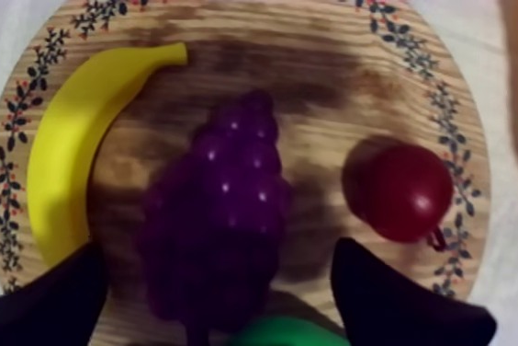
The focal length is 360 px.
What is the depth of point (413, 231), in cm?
14.6
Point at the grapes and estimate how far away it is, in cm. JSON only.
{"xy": [218, 221], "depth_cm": 13.9}
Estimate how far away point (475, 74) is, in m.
0.18
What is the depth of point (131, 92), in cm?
17.1
